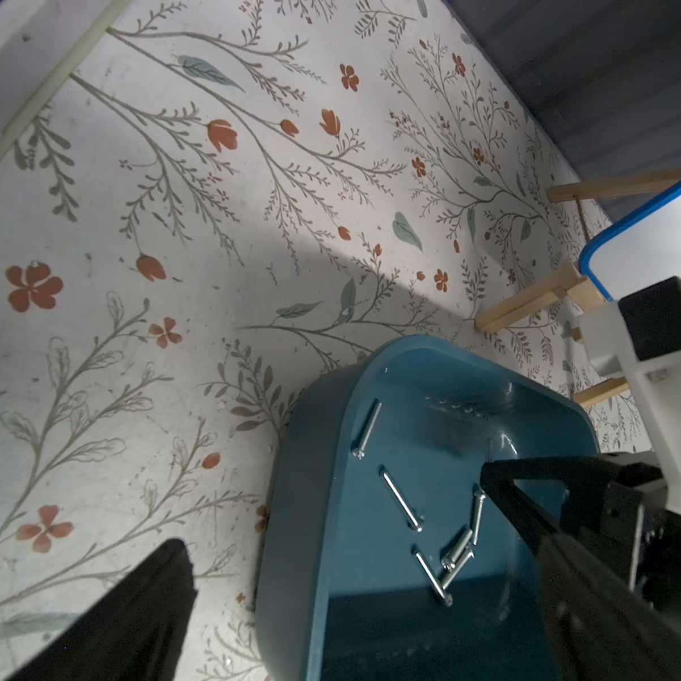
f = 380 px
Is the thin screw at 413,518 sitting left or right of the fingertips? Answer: Right.
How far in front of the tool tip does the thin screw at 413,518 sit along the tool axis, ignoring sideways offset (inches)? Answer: 4 inches.
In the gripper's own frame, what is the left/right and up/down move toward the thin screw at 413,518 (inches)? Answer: Right: 1 inch, down: 4 inches.
